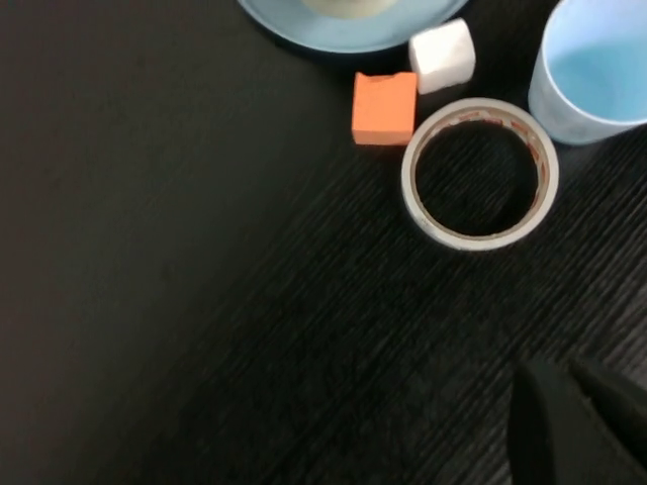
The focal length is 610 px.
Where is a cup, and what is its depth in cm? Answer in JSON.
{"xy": [587, 95], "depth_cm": 41.1}
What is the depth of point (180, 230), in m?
0.422
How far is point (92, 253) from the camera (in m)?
0.425
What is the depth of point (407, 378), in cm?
38.9
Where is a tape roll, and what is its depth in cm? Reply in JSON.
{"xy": [486, 110], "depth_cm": 40.8}
